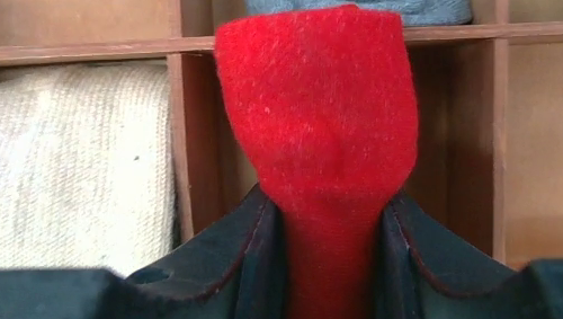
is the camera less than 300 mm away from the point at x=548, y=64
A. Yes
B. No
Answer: A
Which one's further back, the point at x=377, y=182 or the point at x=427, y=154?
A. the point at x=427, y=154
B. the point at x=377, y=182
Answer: A
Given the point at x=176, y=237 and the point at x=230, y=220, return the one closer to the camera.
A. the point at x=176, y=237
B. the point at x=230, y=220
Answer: B
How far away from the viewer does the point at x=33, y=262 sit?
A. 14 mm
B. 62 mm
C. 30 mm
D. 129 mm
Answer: D
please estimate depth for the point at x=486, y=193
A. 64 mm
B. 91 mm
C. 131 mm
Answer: C
